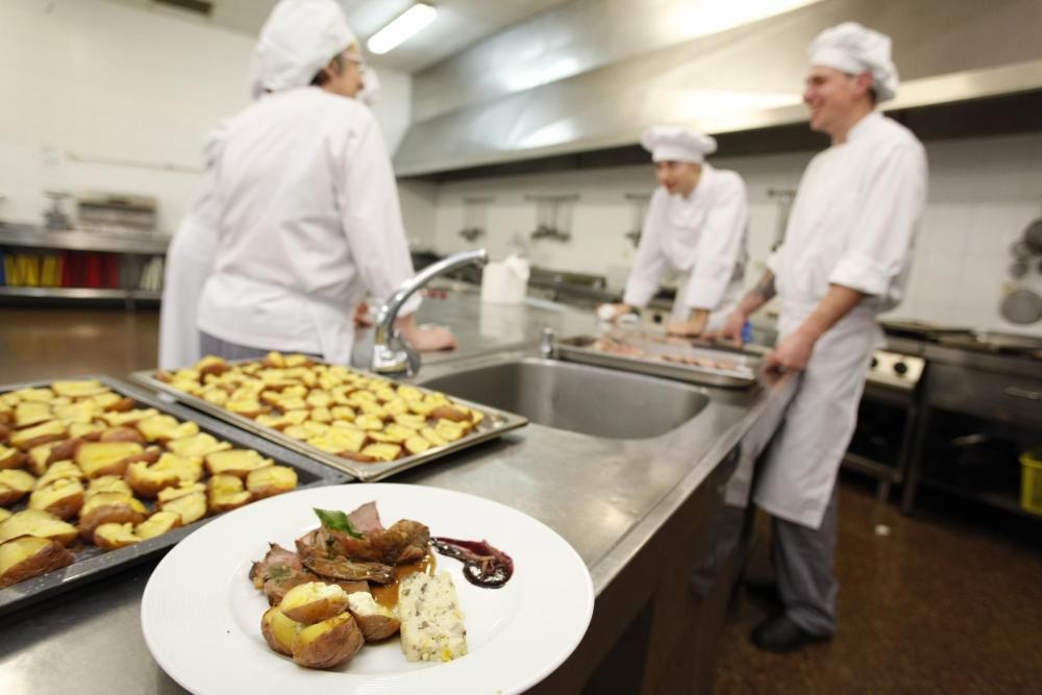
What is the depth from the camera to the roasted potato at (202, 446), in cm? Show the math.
Edges: (165, 445), (231, 447)
True size across the line of sight ~ 8.6 cm
Size in the image = sqrt((231 - 165)**2 + (447 - 445)**2) = 66 px
Focal length ~ 550 px
Depth = focal length * true size / size in the image = 550 * 8.6 / 66 = 71.7 cm
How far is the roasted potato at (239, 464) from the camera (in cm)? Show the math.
Edges: (204, 458), (274, 463)
True size across the line of sight ~ 8.6 cm
Size in the image = sqrt((274 - 204)**2 + (463 - 458)**2) = 70 px
Depth = focal length * true size / size in the image = 550 * 8.6 / 70 = 67.6 cm
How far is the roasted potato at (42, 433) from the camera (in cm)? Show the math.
Edges: (10, 444), (67, 425)
True size across the line of sight ~ 7.8 cm
Size in the image = sqrt((67 - 10)**2 + (444 - 425)**2) = 60 px
Depth = focal length * true size / size in the image = 550 * 7.8 / 60 = 71.5 cm
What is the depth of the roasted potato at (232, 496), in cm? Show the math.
Edges: (207, 493), (251, 493)
True size across the line of sight ~ 4.8 cm
Size in the image = 251 - 207 = 44 px
Depth = focal length * true size / size in the image = 550 * 4.8 / 44 = 60.0 cm
